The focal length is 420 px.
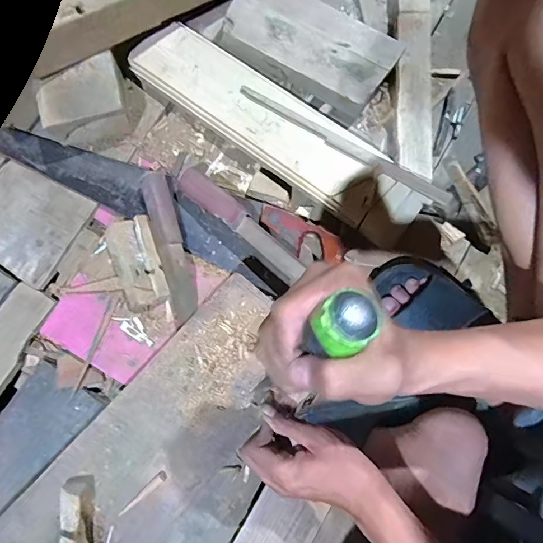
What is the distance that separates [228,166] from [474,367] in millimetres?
463

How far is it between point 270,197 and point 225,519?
0.43 metres

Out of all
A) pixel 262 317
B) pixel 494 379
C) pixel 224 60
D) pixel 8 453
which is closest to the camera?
pixel 494 379

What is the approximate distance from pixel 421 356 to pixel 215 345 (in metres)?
0.29

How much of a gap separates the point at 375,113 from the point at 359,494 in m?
0.52

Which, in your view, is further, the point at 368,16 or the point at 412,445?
the point at 368,16

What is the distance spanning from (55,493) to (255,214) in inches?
16.17

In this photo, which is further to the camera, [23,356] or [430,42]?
[430,42]

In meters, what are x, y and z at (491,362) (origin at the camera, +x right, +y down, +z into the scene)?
(0.134, 0.055, 0.254)

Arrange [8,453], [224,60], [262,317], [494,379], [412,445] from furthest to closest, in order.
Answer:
1. [224,60]
2. [8,453]
3. [262,317]
4. [412,445]
5. [494,379]

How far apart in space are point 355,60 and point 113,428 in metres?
0.57

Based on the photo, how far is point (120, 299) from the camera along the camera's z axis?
0.58m

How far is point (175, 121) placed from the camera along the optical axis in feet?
2.07

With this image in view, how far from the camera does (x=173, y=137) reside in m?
0.62

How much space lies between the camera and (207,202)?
1.818ft

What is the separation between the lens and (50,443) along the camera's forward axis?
1.825ft

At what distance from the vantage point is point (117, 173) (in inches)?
23.95

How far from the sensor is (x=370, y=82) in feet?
1.91

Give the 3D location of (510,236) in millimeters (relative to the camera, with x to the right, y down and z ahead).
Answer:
(219, -32, 382)

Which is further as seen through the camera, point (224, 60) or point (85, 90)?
point (224, 60)

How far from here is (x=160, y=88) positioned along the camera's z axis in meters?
0.62

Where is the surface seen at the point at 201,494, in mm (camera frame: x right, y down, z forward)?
(-91, 289, 540)

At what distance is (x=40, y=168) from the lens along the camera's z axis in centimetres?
61.2
